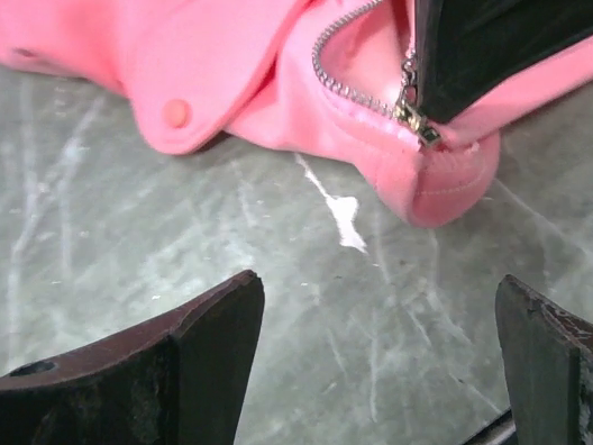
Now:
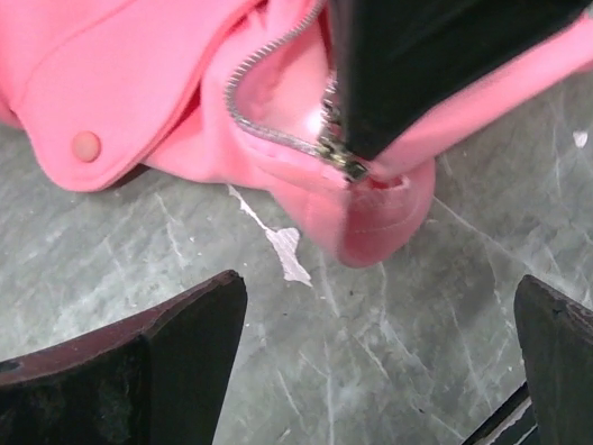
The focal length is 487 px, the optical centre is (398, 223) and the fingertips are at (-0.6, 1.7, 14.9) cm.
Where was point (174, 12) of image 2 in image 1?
out of view
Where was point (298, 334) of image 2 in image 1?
[349, 297]
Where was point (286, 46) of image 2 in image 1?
[366, 16]
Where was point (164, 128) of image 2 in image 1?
[243, 98]
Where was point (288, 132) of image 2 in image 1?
[367, 94]
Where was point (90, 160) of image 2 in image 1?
[179, 125]
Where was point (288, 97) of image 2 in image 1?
[365, 66]
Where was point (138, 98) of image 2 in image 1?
[223, 69]
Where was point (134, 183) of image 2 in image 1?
[215, 149]
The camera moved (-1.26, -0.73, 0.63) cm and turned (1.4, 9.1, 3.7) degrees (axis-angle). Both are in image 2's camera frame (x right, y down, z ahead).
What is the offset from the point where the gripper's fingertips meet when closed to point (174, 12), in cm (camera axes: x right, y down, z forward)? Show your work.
In image 1: out of view, so can't triangulate
Depth ≈ 23.3 cm
Right of the camera ≈ -10.9 cm
Down from the camera ≈ -10.2 cm
Offset = (right, down, depth) - fingertips = (-10.9, -10.2, 23.3) - (-0.6, 1.7, 14.9) = (-10.3, -11.9, 8.4) cm
Would the fingertips close on that exact spot? no
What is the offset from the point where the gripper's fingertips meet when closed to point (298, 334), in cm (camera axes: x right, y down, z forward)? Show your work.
In image 1: (349, 297)
Lens distortion: small
Without the rotation = (349, 297) rotated by (-1.4, -9.1, -3.7) degrees = (274, 317)
Parallax in x = 274 - 298 = -24 px
Pixels from centre = 274 - 398 = -124 px
Depth = (focal length * move right - pixels from centre * move ahead) / parallax = (487 * (-1.26) - (-124) * 0.63) / (-24) = (-613.62 - (-78.12)) / (-24) = -535.5 / (-24) = 22.3 cm
Right of the camera = (x - centre x) * depth / focal length = (298 - 398) * 22.3 / 487 = -4.6 cm
Down from the camera = (y - centre y) * depth / focal length = (334 - 223) * 22.3 / 487 = 5.1 cm
Offset = (right, down, depth) - fingertips = (-4.6, 5.1, 22.3) - (-0.6, 1.7, 14.9) = (-4.0, 3.4, 7.4) cm
Would the fingertips close on that exact spot? no
